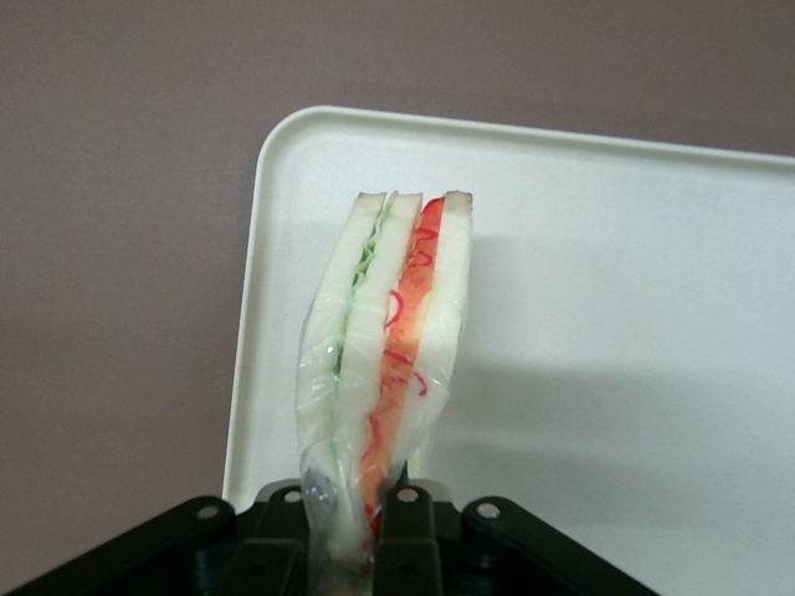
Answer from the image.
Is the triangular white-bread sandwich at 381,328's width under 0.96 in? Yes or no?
No
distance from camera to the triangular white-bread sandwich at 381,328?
Roughly 0.132 m
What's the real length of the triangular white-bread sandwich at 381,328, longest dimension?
Roughly 0.107 m
